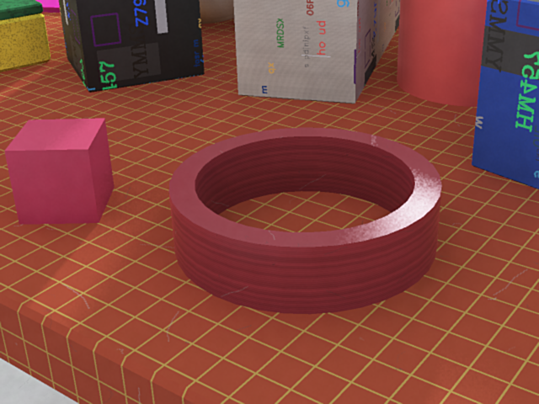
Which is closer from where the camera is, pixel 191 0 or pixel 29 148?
pixel 29 148

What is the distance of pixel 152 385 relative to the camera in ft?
0.73

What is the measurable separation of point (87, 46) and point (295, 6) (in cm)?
11.5

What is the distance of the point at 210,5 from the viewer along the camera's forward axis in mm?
524

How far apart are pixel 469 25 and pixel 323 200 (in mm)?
131

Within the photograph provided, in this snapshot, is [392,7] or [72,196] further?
[392,7]

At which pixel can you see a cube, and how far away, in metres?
[61, 171], 0.293 metres

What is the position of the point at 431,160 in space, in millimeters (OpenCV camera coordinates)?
(70, -18, 344)

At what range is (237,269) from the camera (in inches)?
9.65

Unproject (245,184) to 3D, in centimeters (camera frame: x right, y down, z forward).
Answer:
(-0.9, -0.7, 31.2)

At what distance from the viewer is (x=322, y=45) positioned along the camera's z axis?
0.40 meters

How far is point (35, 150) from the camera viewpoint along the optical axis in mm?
289

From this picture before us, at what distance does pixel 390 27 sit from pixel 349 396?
33.2cm

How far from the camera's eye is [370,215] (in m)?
0.30

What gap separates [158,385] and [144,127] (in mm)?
190

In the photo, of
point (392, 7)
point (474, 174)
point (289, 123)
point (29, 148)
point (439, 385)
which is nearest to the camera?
point (439, 385)

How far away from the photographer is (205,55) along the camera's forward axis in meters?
0.49

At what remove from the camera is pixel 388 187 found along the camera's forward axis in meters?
0.30
